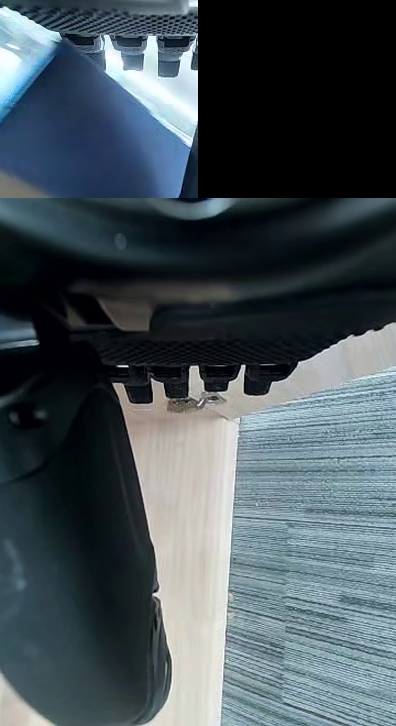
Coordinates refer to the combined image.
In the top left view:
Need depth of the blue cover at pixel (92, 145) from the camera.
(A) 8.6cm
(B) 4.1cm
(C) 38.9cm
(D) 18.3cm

A

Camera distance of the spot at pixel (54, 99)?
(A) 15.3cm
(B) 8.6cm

B

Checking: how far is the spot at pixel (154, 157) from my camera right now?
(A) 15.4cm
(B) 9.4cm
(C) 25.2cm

B

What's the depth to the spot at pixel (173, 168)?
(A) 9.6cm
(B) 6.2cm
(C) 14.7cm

A

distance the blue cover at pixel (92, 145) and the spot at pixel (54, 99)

1.6cm

